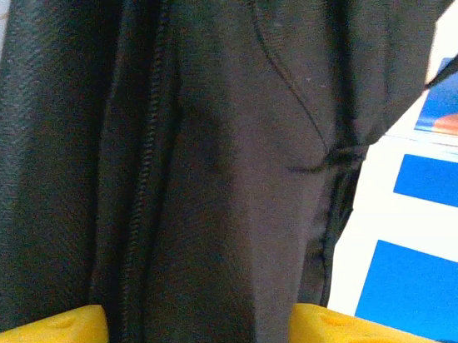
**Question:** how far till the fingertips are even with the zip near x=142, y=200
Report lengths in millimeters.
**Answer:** 18 mm

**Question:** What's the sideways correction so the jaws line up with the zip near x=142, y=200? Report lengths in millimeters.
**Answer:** 16 mm left

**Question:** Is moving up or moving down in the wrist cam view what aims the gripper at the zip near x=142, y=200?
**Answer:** up

